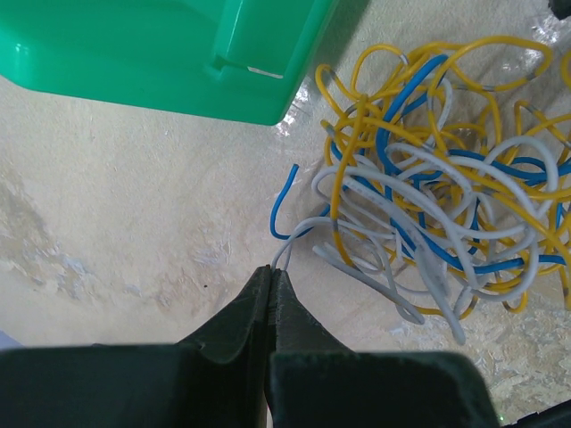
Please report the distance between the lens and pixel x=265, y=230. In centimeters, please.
16.5
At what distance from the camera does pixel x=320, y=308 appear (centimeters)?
17.8
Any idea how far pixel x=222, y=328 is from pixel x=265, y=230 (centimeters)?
8.4
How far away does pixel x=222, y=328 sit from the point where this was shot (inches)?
3.3
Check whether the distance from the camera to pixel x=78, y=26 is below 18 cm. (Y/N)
Y
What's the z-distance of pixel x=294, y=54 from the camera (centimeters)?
9.2
